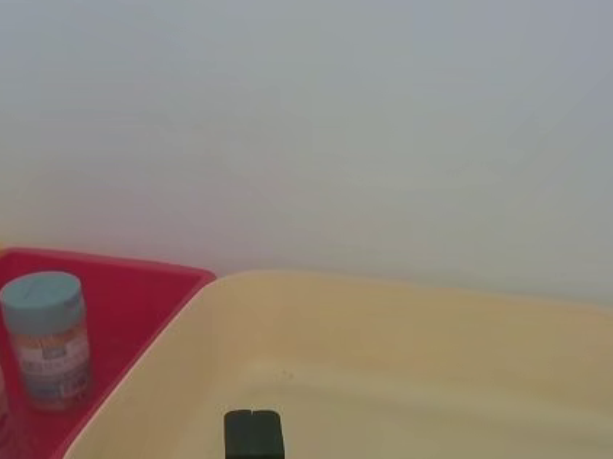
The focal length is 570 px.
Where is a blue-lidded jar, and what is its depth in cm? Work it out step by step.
Position in the image: (41, 302)
Edges: (36, 273), (63, 408)
Size in pixels = sqrt((63 - 36)^2 + (408 - 273)^2) = 138 px
Physical size: about 8.7 cm
Depth = focal length * physical size / size in pixels = 570 * 8.7 / 138 = 35.9 cm
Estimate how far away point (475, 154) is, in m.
0.350
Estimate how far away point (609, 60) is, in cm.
29.9
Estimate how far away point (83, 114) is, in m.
0.430
